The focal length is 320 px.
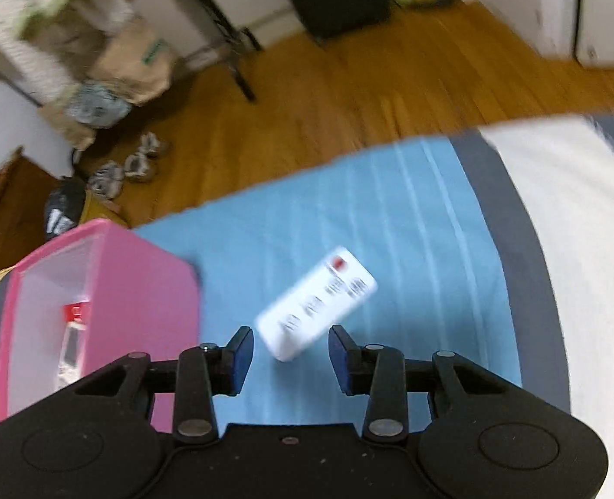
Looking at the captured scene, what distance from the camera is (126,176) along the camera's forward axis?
1117 millimetres

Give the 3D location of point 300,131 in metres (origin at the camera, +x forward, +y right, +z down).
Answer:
(0.931, -0.016, -0.355)

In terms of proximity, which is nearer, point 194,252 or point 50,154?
point 194,252

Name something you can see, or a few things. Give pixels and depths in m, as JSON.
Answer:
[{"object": "small white remote", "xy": [318, 303], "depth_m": 0.219}, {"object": "box", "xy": [106, 303], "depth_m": 0.169}]

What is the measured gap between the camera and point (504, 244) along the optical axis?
0.599 feet

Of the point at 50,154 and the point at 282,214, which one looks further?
the point at 50,154

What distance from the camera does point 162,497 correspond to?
3.5 centimetres

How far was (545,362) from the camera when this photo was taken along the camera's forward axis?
0.142 m

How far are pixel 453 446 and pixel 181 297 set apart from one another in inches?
8.88

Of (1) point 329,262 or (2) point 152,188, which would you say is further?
(2) point 152,188

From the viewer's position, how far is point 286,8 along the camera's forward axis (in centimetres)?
110.3

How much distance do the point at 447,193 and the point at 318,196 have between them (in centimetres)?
10.5

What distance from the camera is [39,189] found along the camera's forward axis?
0.812 metres

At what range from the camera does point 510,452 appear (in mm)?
42

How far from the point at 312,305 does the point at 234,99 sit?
3.776 feet

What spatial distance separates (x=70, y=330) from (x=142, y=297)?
16.9 centimetres

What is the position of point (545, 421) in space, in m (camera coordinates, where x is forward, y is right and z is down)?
(0.048, 0.053, 0.036)

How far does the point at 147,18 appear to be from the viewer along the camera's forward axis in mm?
1031
